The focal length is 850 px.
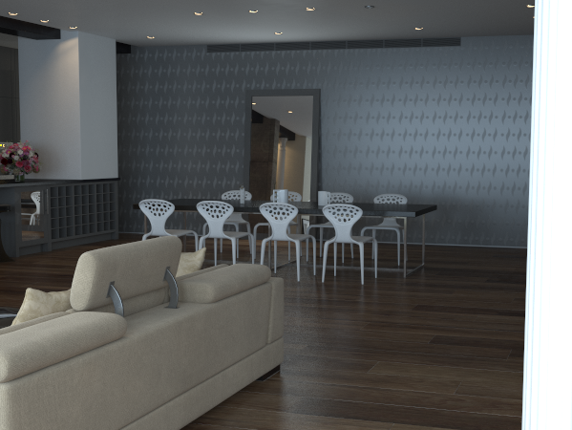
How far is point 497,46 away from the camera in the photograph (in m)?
11.8

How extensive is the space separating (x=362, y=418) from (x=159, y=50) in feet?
33.7

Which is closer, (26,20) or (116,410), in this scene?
(116,410)

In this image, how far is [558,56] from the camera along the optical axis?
6.00 feet

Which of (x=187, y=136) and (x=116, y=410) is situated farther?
(x=187, y=136)

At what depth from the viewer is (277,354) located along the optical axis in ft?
17.2

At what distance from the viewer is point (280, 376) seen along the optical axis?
5227 mm

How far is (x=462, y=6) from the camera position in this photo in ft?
30.7

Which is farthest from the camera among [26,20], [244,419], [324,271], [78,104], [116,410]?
[78,104]

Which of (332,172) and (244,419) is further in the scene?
(332,172)

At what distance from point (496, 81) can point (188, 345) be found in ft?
28.7

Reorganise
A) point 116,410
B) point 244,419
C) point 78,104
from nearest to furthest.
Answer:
point 116,410
point 244,419
point 78,104

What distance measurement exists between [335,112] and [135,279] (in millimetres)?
8960

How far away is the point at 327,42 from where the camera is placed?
12.8 metres

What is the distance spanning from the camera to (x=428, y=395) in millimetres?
4762

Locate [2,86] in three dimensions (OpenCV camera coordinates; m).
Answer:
(-4.52, -2.06, 14.07)

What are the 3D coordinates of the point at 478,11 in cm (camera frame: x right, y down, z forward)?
(225, -237, 973)

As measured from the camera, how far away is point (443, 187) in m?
12.2

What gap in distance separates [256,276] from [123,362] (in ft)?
4.65

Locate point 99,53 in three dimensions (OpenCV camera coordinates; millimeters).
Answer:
(-2675, -2340, 12562)

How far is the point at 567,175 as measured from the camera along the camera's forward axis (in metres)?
1.84

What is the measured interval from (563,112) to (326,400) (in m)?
3.15

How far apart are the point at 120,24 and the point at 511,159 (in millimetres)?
5624
